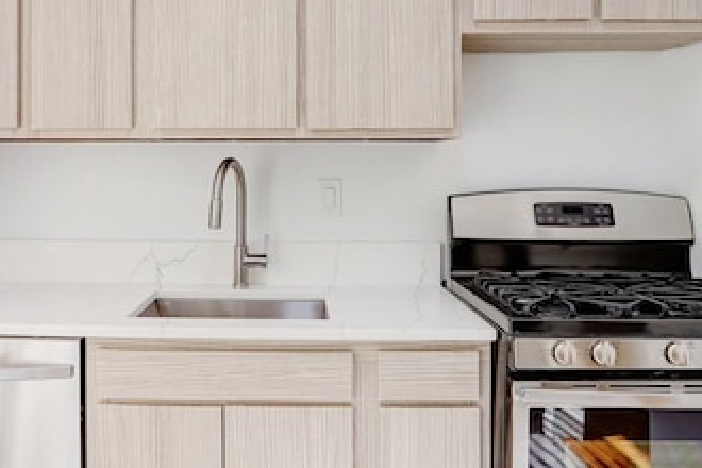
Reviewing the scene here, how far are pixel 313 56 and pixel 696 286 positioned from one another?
49.2 inches

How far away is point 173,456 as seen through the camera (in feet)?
6.17

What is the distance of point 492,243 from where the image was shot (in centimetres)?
249

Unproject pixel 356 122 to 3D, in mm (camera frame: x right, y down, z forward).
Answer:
(11, -316, 2169)

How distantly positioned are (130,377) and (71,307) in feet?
1.06

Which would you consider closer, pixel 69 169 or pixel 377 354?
pixel 377 354

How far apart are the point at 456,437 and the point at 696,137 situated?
1223mm

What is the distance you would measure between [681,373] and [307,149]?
1.23 metres

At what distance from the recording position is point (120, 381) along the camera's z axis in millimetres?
1863

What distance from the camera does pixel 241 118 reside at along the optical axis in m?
2.14

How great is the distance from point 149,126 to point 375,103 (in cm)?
64

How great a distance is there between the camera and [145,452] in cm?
187

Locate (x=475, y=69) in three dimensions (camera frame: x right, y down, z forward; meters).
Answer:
(0.40, -0.54, 2.53)

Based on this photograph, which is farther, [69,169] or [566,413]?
[69,169]

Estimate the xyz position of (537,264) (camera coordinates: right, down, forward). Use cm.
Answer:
(57, 9, 252)

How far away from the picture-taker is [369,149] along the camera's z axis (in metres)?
2.52

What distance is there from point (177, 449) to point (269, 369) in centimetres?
30

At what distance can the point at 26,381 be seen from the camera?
184 centimetres

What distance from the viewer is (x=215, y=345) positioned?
6.15ft

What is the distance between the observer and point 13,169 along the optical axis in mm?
2444
